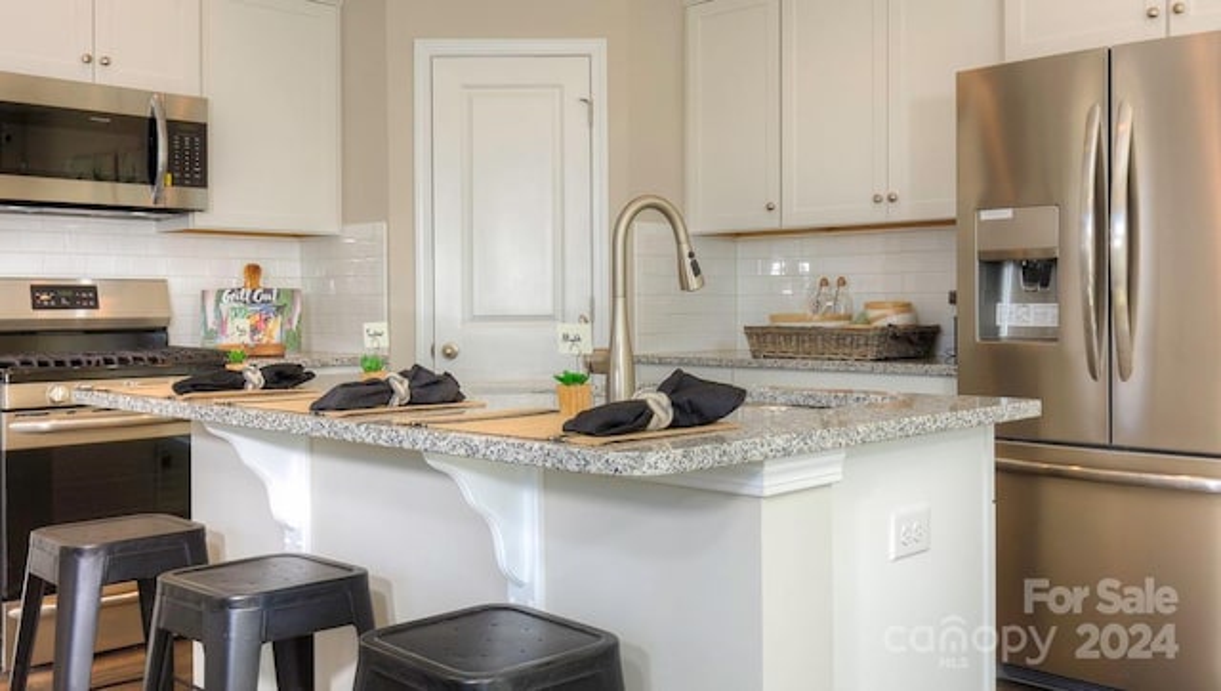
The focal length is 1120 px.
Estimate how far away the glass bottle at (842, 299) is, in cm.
438.3
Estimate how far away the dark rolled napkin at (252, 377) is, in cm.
242.0
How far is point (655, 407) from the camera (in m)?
1.56
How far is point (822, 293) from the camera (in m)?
4.44
